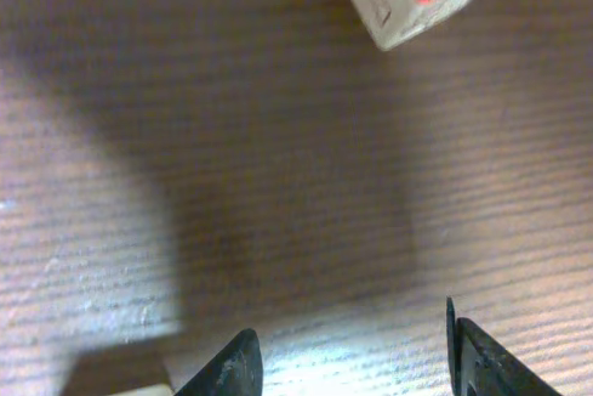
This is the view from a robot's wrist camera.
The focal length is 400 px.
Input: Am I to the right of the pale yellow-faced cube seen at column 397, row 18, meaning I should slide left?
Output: nope
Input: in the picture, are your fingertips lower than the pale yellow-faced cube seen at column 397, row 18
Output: yep
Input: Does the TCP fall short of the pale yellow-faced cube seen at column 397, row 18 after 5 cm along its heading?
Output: nope
